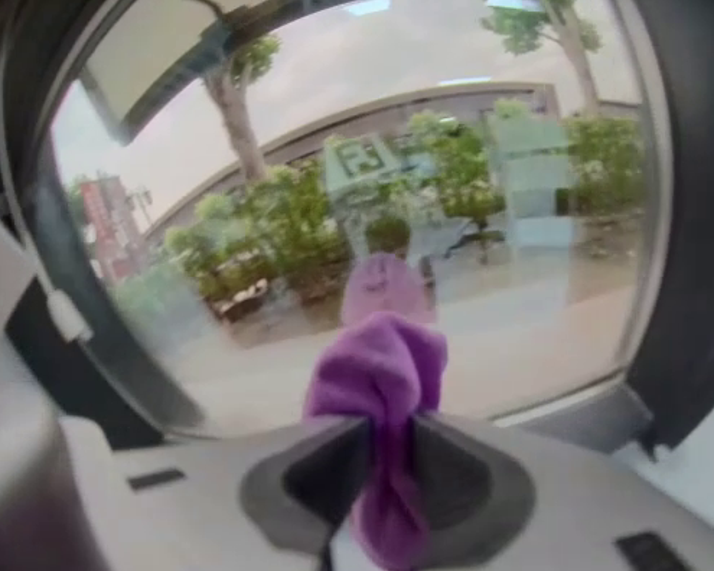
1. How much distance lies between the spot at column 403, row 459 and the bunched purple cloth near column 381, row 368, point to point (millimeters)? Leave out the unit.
49
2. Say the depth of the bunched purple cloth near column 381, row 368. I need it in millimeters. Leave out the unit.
98
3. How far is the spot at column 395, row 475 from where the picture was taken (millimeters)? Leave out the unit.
85
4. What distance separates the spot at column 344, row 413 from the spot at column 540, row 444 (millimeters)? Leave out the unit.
83
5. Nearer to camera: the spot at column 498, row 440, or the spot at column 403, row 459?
spot at column 498, row 440
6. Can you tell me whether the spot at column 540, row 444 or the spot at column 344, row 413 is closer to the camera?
spot at column 540, row 444
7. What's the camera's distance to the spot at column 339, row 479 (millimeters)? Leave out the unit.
70
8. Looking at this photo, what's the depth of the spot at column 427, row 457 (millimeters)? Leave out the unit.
74
